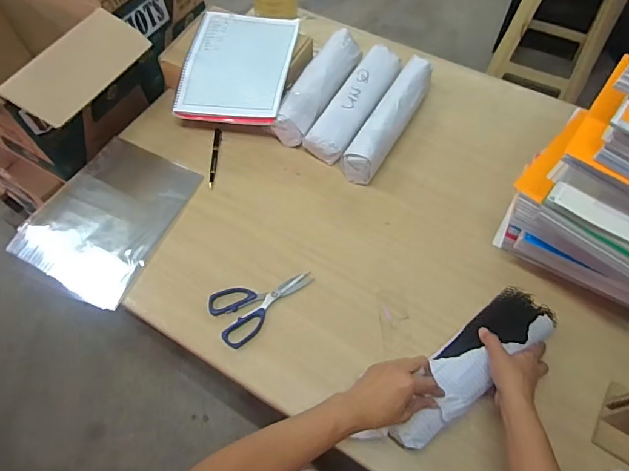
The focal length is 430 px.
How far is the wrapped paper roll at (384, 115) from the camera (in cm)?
89.8
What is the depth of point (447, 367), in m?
0.627
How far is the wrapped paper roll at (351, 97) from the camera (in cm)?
93.6
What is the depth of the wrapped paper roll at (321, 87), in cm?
96.2
